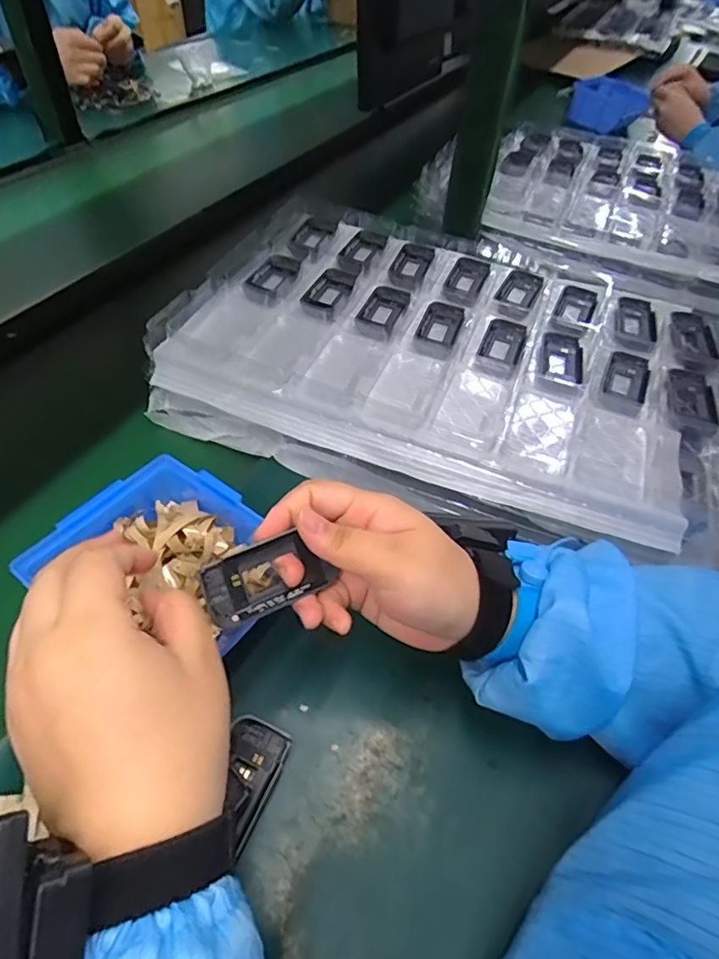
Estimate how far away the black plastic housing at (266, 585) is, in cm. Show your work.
Edge pixels: (209, 617), (335, 567)
True size ~ 7.4 cm
Size in pixels = sqrt((335 - 209)**2 + (617 - 567)**2) = 136 px
Focal length ~ 540 px
Distance = focal length * true size / size in pixels = 540 * 7.4 / 136 = 29.4 cm
